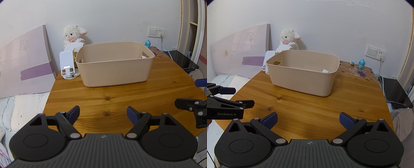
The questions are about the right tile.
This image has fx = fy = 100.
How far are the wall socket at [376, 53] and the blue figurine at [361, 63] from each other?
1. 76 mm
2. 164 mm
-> 2
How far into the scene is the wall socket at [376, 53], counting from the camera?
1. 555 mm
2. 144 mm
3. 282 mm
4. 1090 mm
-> 1
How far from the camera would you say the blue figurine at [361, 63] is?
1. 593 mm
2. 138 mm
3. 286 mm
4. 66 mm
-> 1
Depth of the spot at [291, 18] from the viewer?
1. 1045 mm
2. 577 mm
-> 2
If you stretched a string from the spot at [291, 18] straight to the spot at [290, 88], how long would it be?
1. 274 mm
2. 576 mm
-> 2
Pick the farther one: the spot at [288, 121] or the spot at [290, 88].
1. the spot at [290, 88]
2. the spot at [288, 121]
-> 1
